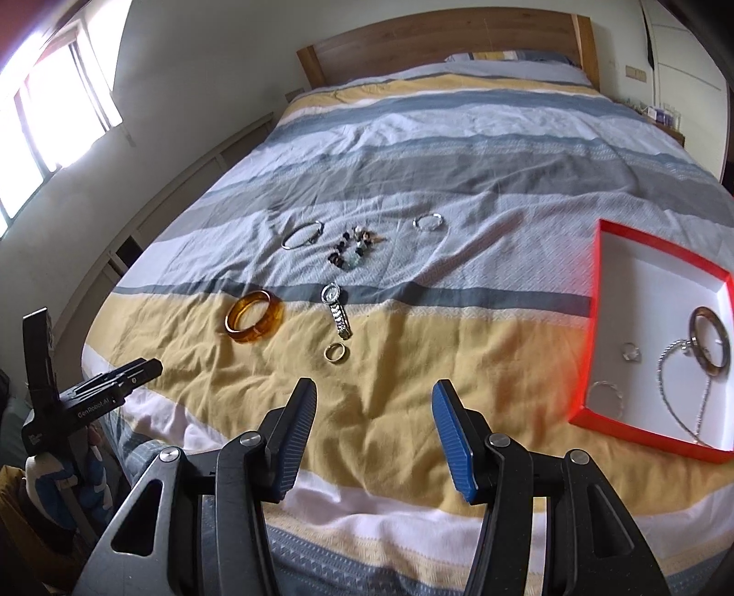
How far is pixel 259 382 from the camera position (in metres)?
0.254

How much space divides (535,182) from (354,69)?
169.5 centimetres

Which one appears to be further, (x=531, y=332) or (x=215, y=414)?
(x=215, y=414)

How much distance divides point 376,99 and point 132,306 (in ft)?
4.057

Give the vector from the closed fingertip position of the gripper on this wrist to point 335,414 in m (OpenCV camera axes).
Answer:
(-0.030, 0.041, 0.076)

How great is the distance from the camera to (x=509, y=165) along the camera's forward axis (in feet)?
1.234

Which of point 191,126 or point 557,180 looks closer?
point 557,180

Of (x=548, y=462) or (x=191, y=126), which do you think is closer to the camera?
(x=548, y=462)

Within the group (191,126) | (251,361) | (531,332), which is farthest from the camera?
(191,126)

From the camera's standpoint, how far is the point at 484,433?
0.081m

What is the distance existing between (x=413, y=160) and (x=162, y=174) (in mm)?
1456

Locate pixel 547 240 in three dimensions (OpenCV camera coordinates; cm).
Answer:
(19.6, -8.2, 26.8)

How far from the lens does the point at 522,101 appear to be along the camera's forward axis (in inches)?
24.71

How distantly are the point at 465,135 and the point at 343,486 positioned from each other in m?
0.648

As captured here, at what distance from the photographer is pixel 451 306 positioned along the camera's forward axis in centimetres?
25.4

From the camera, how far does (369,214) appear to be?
0.382 meters

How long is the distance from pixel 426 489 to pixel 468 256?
228 millimetres

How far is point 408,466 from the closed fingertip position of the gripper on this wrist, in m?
0.090

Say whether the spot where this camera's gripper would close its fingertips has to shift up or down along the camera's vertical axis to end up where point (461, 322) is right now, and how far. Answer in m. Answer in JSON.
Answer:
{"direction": "up", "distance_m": 0.027}

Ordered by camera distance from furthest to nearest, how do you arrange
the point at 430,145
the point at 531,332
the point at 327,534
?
the point at 430,145
the point at 531,332
the point at 327,534

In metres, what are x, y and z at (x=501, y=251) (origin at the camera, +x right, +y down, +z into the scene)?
(0.137, -0.066, 0.278)

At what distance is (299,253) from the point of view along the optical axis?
374 mm

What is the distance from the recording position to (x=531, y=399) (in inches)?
7.20

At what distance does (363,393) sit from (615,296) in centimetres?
25.7

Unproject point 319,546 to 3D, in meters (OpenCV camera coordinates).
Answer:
(-0.038, 0.167, 0.148)

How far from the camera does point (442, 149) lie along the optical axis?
0.477 m

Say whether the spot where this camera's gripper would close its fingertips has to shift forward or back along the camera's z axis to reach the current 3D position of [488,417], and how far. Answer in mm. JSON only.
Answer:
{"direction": "forward", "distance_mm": 51}
